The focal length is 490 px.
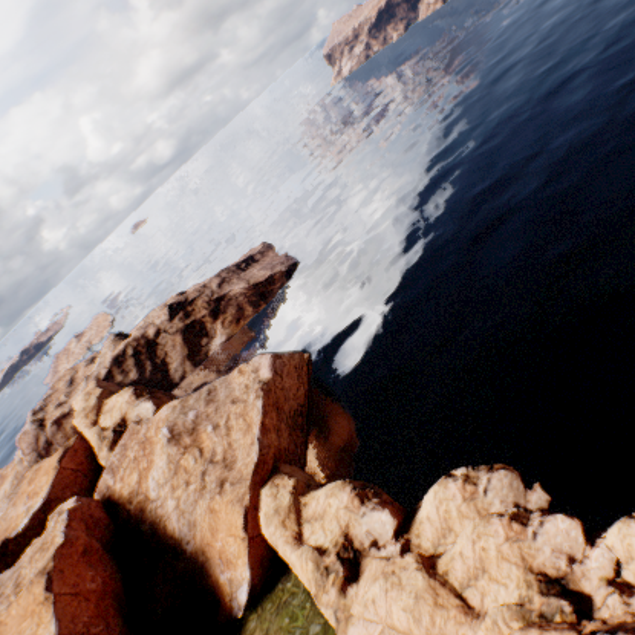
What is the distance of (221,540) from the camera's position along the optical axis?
40620 millimetres

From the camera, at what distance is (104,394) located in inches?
2978

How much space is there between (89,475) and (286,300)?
35.7 metres

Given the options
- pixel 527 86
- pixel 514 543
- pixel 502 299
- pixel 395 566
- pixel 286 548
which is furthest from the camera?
pixel 527 86

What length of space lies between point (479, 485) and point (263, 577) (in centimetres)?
1832

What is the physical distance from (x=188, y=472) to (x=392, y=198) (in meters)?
49.5

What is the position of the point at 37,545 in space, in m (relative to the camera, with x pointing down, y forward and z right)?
(23.39, 53.98, -28.63)

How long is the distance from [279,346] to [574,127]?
1800 inches

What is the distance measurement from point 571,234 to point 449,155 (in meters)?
34.9

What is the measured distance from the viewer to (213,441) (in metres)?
49.2

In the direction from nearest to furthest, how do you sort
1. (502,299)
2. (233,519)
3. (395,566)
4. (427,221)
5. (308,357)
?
(395,566)
(233,519)
(502,299)
(308,357)
(427,221)

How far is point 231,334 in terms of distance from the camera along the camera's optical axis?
267ft

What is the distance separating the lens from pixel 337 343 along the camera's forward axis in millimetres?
57759

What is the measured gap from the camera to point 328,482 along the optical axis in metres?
40.5

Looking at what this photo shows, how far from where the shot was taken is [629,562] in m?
22.6

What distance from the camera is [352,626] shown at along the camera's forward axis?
2957 cm

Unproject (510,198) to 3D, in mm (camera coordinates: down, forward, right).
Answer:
(-13633, 53561, 22009)

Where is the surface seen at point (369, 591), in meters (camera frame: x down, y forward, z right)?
(16.01, 29.20, 3.17)

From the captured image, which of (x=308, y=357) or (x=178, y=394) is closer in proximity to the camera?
(x=308, y=357)

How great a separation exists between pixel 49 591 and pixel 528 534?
34073mm

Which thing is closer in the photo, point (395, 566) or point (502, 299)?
point (395, 566)

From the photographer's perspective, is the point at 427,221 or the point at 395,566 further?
the point at 427,221

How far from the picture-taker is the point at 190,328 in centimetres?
8169
